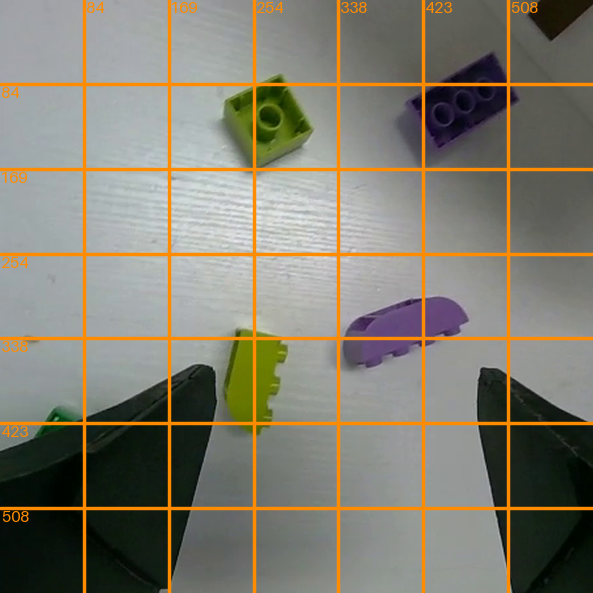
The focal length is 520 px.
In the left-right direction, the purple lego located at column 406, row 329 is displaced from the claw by 2.8 cm to the right.
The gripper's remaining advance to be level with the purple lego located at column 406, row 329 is 8.3 cm.
